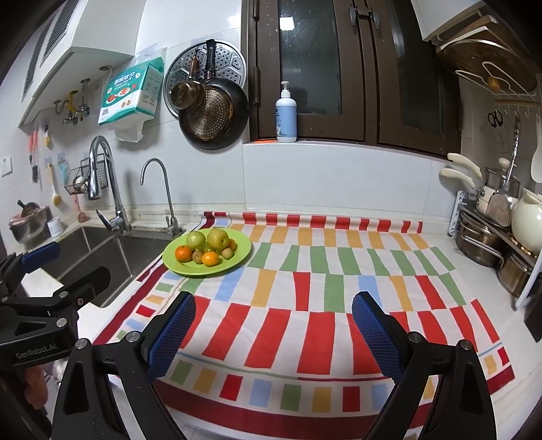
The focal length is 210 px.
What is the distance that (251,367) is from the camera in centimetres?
23.4

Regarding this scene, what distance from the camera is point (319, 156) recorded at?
554mm

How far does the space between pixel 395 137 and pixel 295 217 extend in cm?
42.6

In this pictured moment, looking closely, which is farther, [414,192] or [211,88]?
[414,192]

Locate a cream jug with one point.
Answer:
(529, 223)

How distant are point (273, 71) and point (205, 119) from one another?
267 mm

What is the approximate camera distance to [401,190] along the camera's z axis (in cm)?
54.8

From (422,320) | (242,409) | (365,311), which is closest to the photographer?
(365,311)

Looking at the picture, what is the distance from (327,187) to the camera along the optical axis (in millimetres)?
590

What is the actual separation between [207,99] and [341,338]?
63.9 centimetres

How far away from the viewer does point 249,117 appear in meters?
0.592

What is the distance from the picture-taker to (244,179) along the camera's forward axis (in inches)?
24.42

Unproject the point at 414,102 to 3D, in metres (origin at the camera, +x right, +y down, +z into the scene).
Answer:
(0.461, -0.430, 0.467)

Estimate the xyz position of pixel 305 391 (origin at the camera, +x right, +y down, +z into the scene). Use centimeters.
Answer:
(3.9, 19.4, 20.0)

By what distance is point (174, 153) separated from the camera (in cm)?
61.3

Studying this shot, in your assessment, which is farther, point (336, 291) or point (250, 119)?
point (250, 119)

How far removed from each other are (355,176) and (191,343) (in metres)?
0.571

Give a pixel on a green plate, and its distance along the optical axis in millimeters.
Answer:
(244, 252), 472 millimeters

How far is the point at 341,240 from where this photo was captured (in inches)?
21.68

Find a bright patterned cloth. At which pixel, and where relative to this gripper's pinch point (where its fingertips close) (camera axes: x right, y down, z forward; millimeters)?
(305, 321), offset (48, 104, 180)
